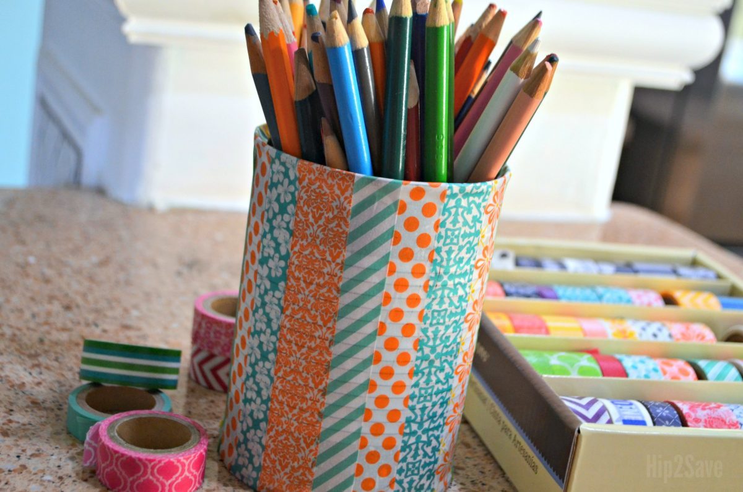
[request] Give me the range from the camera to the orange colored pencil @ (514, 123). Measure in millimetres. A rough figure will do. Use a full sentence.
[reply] The orange colored pencil @ (514, 123) appears at a camera distance of 448 millimetres.
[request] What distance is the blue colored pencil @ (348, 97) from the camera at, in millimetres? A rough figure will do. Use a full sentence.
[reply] The depth at the blue colored pencil @ (348, 97) is 439 millimetres.
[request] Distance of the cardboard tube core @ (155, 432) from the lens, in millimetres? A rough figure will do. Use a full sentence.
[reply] The cardboard tube core @ (155, 432) sits 487 millimetres from the camera.
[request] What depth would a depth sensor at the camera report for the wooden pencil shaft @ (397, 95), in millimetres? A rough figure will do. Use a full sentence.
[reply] The wooden pencil shaft @ (397, 95) appears at a camera distance of 442 millimetres.
